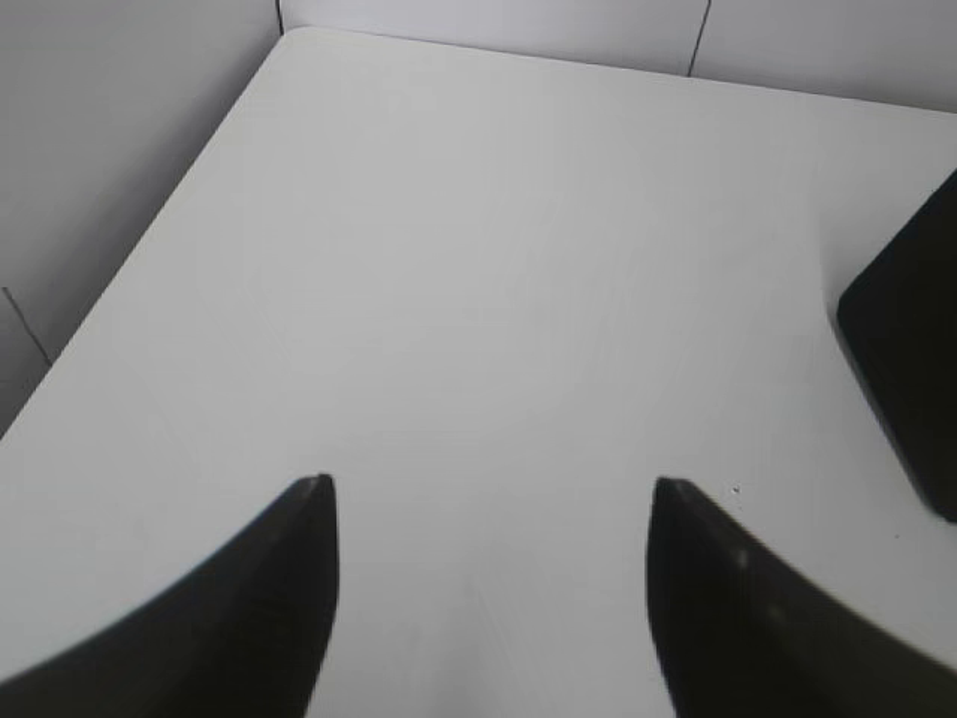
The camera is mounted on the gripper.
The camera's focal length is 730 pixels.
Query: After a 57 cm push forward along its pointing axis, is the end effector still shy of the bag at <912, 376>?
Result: no
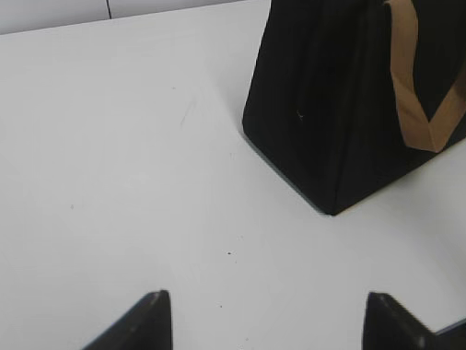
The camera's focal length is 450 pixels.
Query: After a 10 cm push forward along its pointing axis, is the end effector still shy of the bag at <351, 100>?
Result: yes
